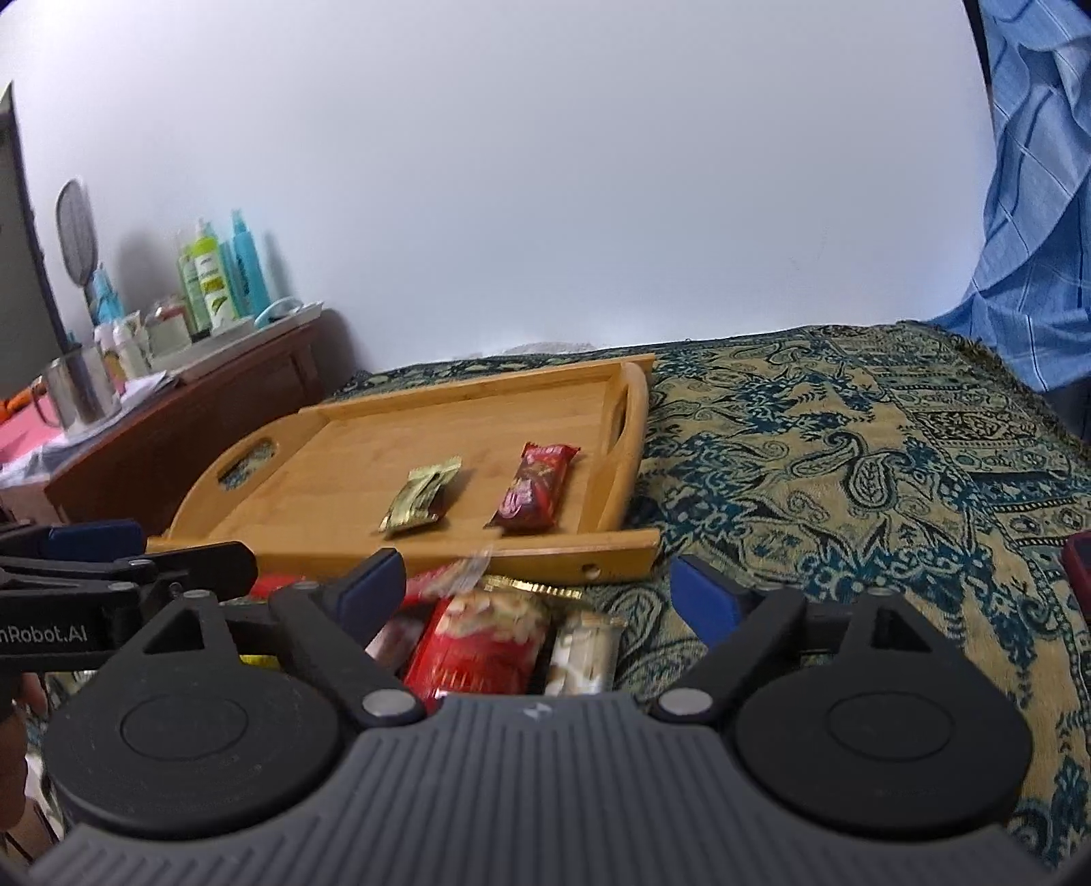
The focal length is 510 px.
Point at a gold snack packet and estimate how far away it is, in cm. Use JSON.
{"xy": [421, 496], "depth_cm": 29.5}
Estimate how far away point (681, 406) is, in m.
0.38
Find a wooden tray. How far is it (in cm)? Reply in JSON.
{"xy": [328, 478], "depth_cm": 38.4}
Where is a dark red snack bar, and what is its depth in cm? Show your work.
Pixel: (534, 486)
Endpoints: (514, 478), (559, 499)
Span in the image = √((559 - 514)² + (499 - 478)²) = 50 px
True span ≈ 2.8 cm
Depth = focal length × true span / span in the image = 510 × 2.8 / 50 = 28.6 cm
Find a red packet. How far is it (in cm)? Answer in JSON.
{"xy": [481, 641], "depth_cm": 17.1}
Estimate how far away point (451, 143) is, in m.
0.59
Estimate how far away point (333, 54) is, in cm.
55.6
